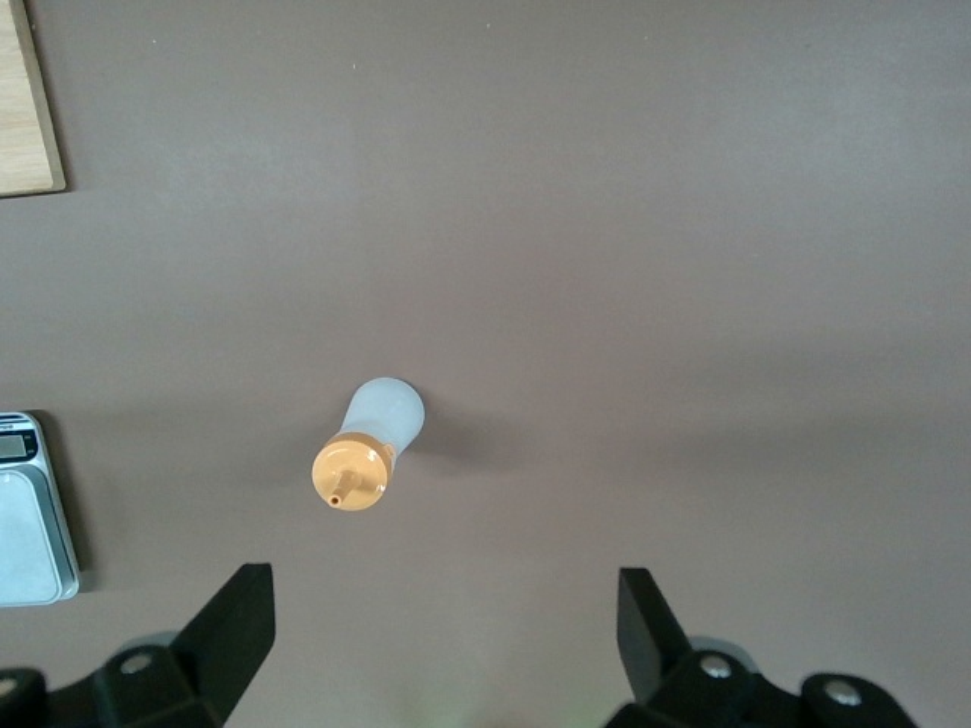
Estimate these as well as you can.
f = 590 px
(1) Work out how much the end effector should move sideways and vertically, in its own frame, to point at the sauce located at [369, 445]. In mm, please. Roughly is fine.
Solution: left: 70 mm; down: 23 mm
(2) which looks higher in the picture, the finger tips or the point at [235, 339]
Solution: the point at [235, 339]
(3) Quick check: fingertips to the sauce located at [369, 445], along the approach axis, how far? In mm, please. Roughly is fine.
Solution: about 243 mm
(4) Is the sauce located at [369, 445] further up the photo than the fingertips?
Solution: yes
